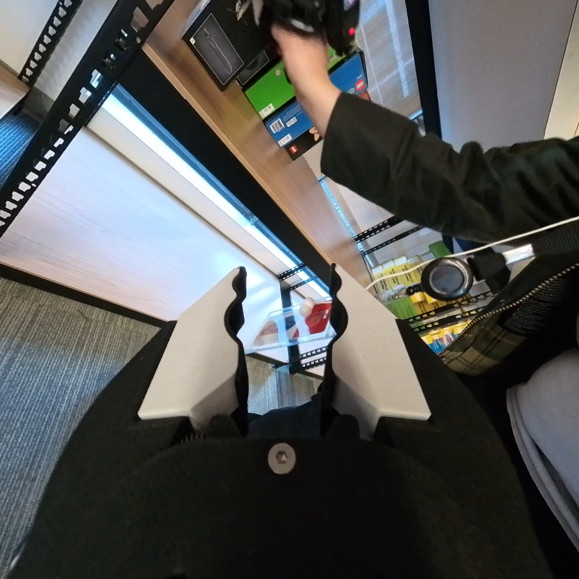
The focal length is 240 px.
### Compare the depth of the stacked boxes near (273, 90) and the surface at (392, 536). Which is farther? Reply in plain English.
Farther: the stacked boxes near (273, 90)

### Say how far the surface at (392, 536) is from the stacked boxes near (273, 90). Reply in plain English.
roughly 766 mm

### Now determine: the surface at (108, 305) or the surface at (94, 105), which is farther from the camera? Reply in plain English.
The surface at (108, 305) is the more distant one.

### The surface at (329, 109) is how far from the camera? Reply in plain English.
Depth: 317 mm.

